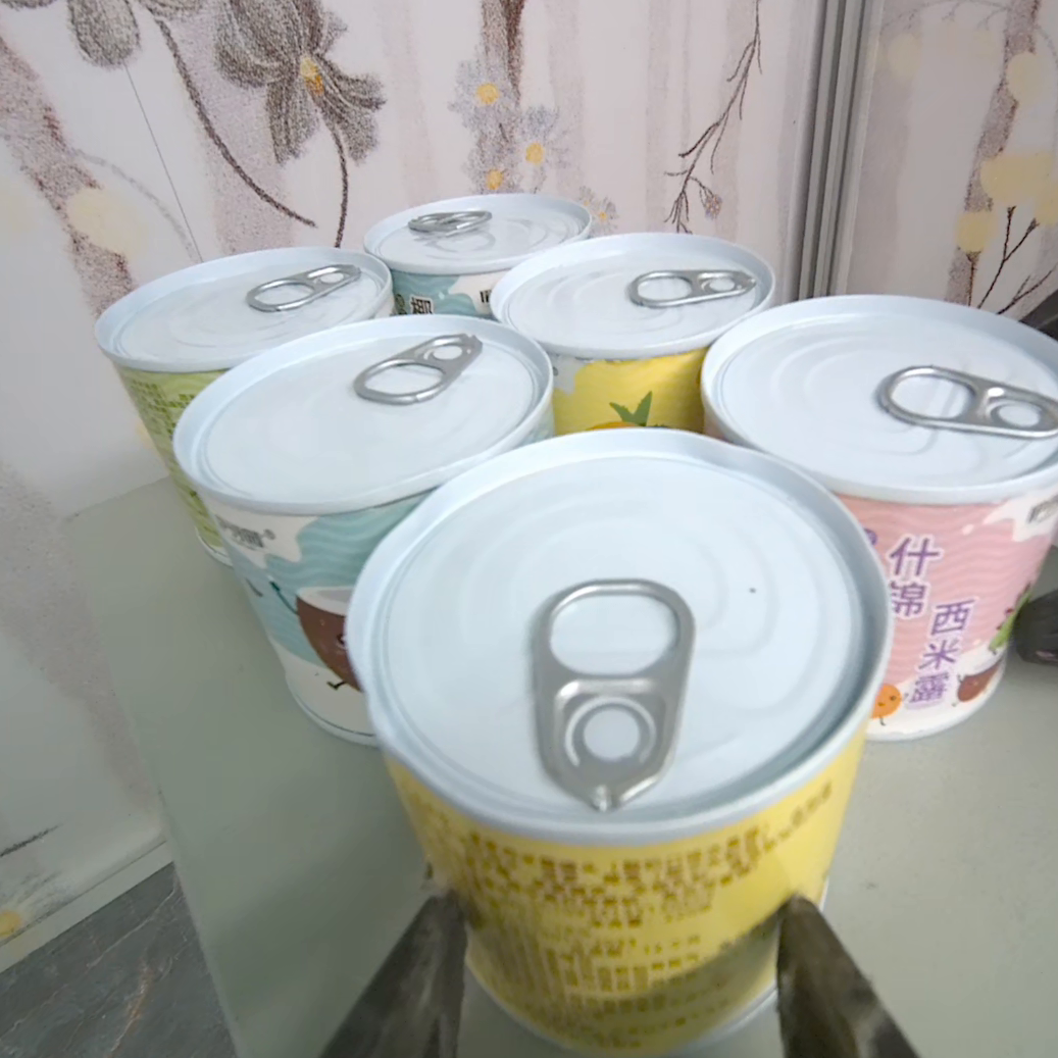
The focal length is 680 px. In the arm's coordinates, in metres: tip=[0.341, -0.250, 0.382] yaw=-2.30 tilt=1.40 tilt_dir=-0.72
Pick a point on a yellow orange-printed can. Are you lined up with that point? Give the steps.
Yellow orange-printed can: at (621, 734)
Where the gripper would land if lowered vertically: (614, 928)
Offset right in the image ≈ 0.003 m
Offset up in the image ≈ 0.005 m
Image right, in the arm's axes = (cos(yaw), sin(yaw)) = (cos(-2.30), sin(-2.30)) = (-0.666, -0.746)
Image up, in the arm's axes = (-sin(yaw), cos(yaw)) = (0.746, -0.666)
Move = offset right * image right + offset up * image up = 0.003 * (-0.666, -0.746) + 0.005 * (0.746, -0.666) = (0.002, -0.006) m
Target = tip + move = (0.341, -0.250) + (0.002, -0.006) = (0.343, -0.256) m
Distance to move = sqrt(0.002^2 + (-0.006)^2) = 0.006 m
Lined up (within 0.02 m)? 0.006 < 0.02, so yes
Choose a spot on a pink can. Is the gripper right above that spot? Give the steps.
Pink can: at (920, 402)
Where the gripper would land if lowered vertically: (614, 928)
Offset right in the image ≈ 0.062 m
Offset up in the image ≈ 0.075 m
Image right, in the arm's axes = (cos(yaw), sin(yaw)) = (cos(-2.30), sin(-2.30)) = (-0.666, -0.746)
Image up, in the arm's axes = (-sin(yaw), cos(yaw)) = (0.746, -0.666)
Move = offset right * image right + offset up * image up = 0.062 * (-0.666, -0.746) + 0.075 * (0.746, -0.666) = (0.015, -0.096) m
Target = tip + move = (0.341, -0.250) + (0.015, -0.096) = (0.356, -0.346) m
Distance to move = sqrt(0.015^2 + (-0.096)^2) = 0.097 m
Lined up (within 0.02 m)? 0.097 >= 0.02, so no
